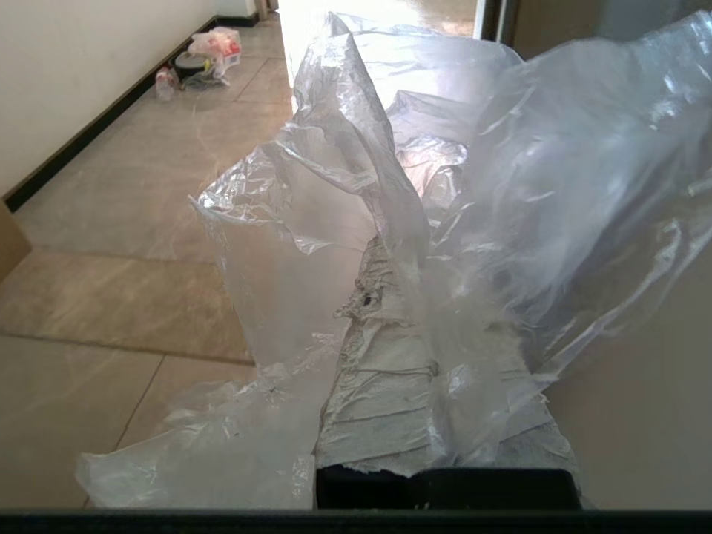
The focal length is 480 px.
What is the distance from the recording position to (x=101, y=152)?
1.489 meters

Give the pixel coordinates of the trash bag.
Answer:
(495, 186)

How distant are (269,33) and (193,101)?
724mm

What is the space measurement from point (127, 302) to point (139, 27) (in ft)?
3.925

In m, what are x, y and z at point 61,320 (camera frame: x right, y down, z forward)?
(-0.600, 0.110, 1.002)

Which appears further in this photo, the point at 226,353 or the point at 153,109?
the point at 153,109

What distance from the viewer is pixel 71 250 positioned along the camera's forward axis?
1.161 meters

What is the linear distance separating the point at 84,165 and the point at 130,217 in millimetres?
335

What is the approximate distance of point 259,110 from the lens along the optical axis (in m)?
1.650

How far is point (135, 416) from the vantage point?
2.753 feet

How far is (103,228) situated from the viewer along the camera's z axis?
121.4 centimetres

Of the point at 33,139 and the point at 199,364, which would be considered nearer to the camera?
the point at 199,364

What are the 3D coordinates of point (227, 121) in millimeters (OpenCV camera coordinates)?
(-424, -479, 1603)

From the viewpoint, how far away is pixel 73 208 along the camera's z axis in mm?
1281

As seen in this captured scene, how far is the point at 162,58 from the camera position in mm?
1884

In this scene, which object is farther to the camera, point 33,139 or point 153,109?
point 153,109

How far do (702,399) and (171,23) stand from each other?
2.155 meters

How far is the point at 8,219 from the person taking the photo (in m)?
1.091
